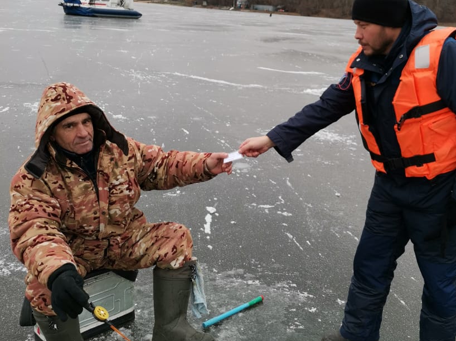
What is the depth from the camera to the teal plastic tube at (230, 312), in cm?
279.1
